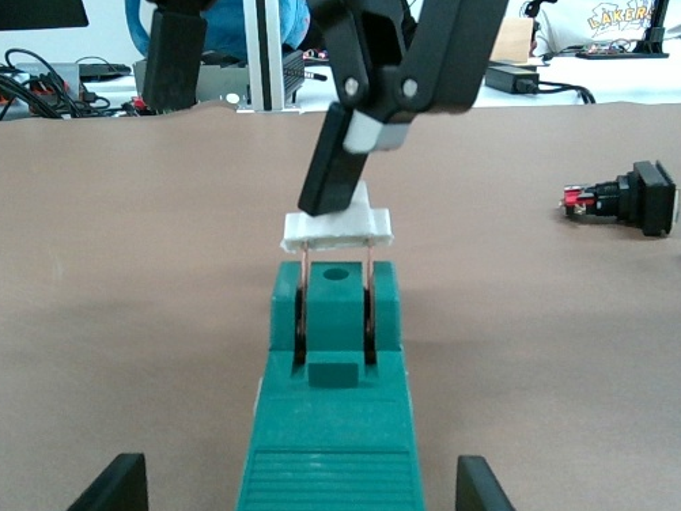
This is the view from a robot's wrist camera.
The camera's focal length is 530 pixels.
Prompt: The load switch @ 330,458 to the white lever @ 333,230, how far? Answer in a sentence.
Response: The straight-line distance between the load switch @ 330,458 and the white lever @ 333,230 is 9.1 cm.

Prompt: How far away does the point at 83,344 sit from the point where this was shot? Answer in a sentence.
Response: The z-distance from the camera to the point at 83,344 is 22.7 cm.

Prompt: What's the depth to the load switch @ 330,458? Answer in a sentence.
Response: From the viewpoint of this photo, the load switch @ 330,458 is 12.5 cm away.

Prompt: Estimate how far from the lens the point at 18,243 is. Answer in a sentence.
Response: The point at 18,243 sits 32.5 cm from the camera.

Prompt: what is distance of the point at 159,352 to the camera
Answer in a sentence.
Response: The point at 159,352 has a depth from the camera of 22.1 cm.

